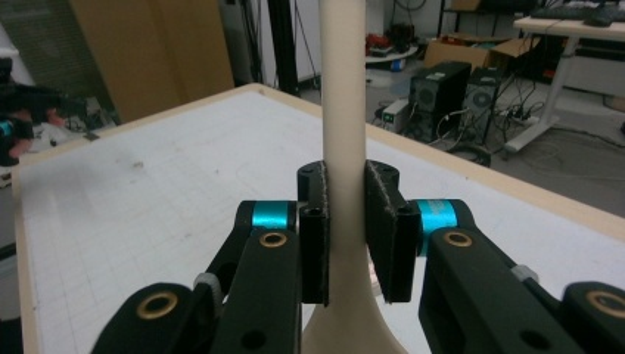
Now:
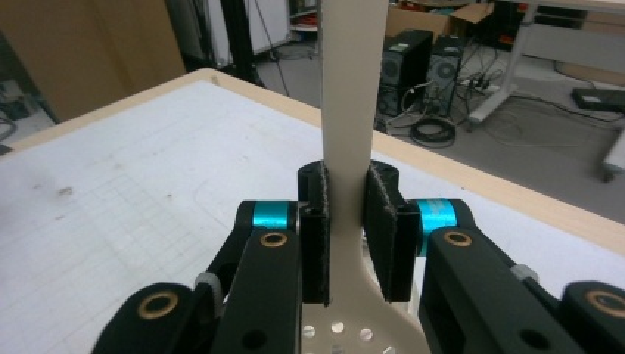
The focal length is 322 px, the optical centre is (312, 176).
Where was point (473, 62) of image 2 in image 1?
[511, 93]
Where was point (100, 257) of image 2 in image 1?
[162, 208]
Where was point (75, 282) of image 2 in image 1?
[143, 223]
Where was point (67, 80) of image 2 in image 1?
[136, 96]
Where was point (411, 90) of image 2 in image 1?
[446, 117]
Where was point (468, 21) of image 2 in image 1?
[508, 55]
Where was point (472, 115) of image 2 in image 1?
[508, 144]
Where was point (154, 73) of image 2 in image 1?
[208, 93]
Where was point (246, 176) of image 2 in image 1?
[280, 160]
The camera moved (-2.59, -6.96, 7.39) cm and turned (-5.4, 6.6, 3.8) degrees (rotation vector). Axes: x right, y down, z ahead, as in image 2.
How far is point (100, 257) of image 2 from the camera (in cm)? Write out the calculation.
Match in image 1: (162, 208)
Lens distortion: small
Without the rotation = (162, 208) rotated by (5.4, -6.6, -3.8) degrees = (117, 190)
Parallax in y = 190 - 257 = -67 px
Pixels from centre = 190 - 176 = 14 px
Depth = (focal length × move down - pixels from centre × move ahead) / parallax = (322 × (-6.96) - 14 × 7.39) / (-67) = (-2241.12 - 103.46) / (-67) = -2344.58 / (-67) = 35.0 cm
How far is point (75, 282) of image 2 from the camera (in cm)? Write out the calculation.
Match in image 1: (143, 223)
Lens distortion: small
Without the rotation = (143, 223) rotated by (5.4, -6.6, -3.8) degrees = (98, 208)
Parallax in y = 208 - 282 = -74 px
Pixels from centre = 208 - 176 = 32 px
Depth = (focal length × move down - pixels from centre × move ahead) / parallax = (322 × (-6.96) - 32 × 7.39) / (-74) = (-2241.12 - 236.48) / (-74) = -2477.6 / (-74) = 33.5 cm
